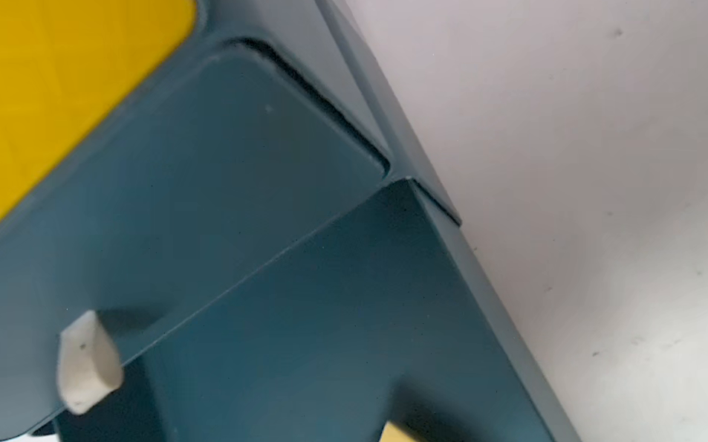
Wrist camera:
Of the surface at (x=697, y=124) and the surface at (x=234, y=203), the more remote from the camera is the surface at (x=697, y=124).
In terms of distance to the camera, between the surface at (x=612, y=280) and the surface at (x=278, y=441) the larger belongs to the surface at (x=278, y=441).
The surface at (x=109, y=268) lies at roughly 120 mm from the camera.
The estimated depth of the surface at (x=587, y=75) from the camera is 206 mm.
The 3D distance between the surface at (x=109, y=268) and the surface at (x=697, y=124) comes to 198 mm.
